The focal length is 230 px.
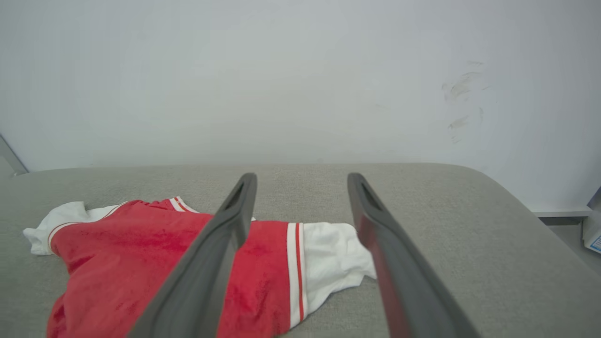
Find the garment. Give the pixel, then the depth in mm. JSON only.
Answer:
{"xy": [140, 253], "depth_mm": 239}

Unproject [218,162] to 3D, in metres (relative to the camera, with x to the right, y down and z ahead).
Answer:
(-0.236, -0.014, 0.673)

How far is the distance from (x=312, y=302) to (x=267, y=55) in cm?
49.5

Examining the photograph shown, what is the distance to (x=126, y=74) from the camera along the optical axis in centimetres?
56.3

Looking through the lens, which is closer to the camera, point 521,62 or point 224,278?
point 224,278

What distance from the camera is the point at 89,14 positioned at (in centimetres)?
49.8

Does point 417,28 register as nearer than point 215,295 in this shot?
No

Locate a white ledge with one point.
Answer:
[563,211]

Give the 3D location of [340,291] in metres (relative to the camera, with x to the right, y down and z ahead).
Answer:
(0.043, 0.129, 0.235)

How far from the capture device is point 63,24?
51.1 cm

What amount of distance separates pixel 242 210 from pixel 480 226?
1.162ft

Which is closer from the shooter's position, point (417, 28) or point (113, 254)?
point (113, 254)

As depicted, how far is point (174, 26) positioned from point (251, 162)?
371mm

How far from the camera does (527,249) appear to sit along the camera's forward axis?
26.9 cm

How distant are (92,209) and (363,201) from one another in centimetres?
45.5

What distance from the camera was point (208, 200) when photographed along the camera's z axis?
367 millimetres

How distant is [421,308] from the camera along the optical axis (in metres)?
0.05

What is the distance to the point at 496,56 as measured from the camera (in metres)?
0.48

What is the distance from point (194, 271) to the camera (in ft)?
0.20
